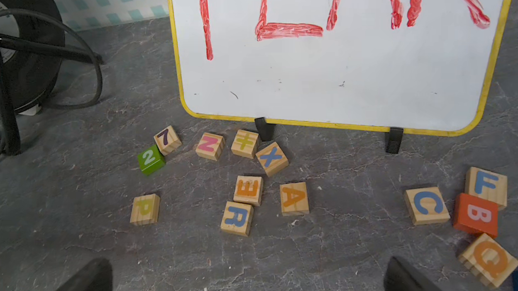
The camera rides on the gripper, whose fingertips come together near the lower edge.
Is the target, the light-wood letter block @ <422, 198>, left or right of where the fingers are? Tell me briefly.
From what I can see, right.
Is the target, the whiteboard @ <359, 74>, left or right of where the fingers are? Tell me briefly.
From what I can see, right.
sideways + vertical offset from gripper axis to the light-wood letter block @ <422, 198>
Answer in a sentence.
Move the gripper 171 millimeters right and 99 millimeters down.
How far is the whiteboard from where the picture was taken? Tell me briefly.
Close to 307 millimeters.
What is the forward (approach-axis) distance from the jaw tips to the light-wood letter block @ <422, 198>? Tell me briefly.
About 154 millimeters.
